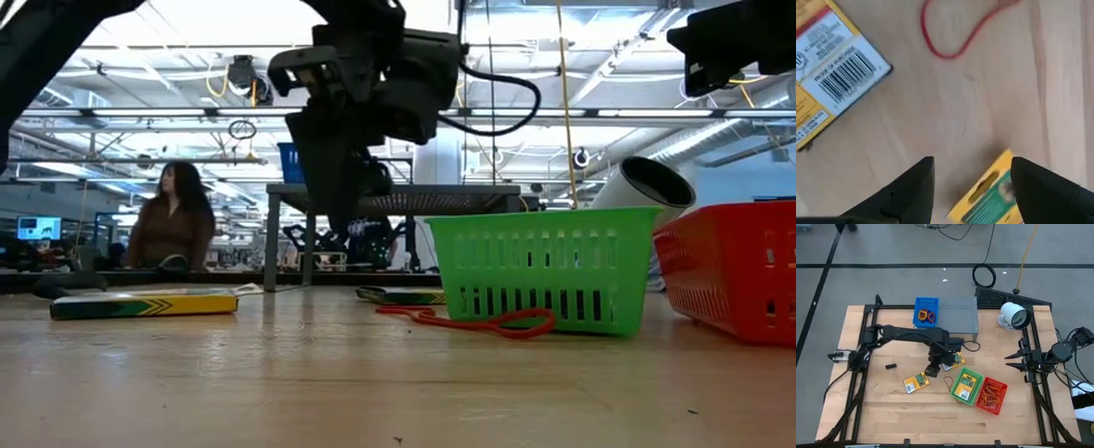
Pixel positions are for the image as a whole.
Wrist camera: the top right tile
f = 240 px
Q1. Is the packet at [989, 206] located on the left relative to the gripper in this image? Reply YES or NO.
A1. NO.

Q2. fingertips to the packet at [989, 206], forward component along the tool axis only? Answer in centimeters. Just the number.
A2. 6.7

